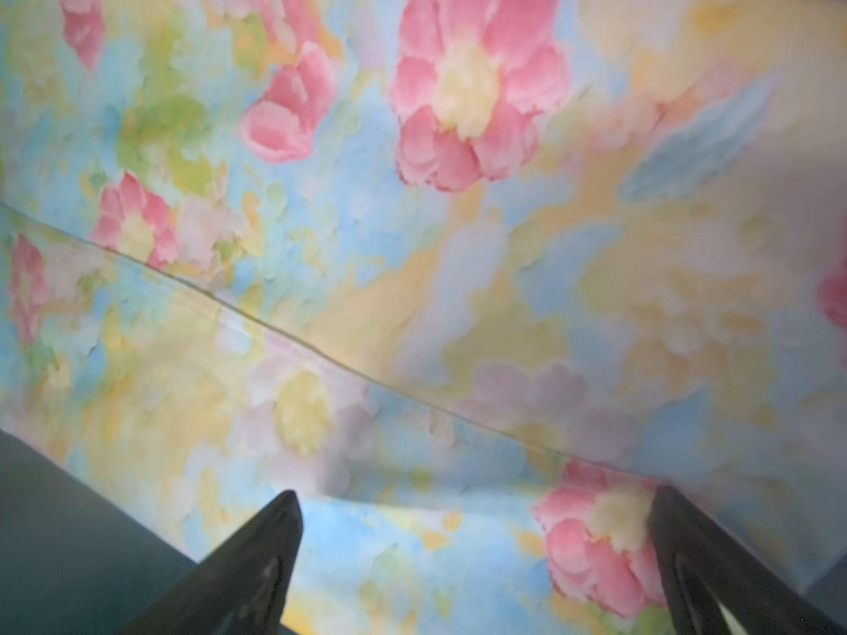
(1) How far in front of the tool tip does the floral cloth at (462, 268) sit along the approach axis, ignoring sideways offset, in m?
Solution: approx. 0.036 m
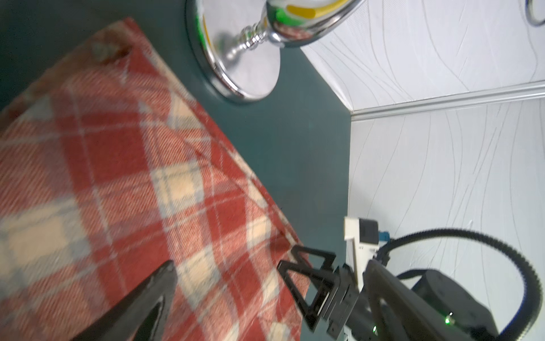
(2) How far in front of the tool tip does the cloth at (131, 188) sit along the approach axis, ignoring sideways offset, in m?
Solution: approx. 0.070 m
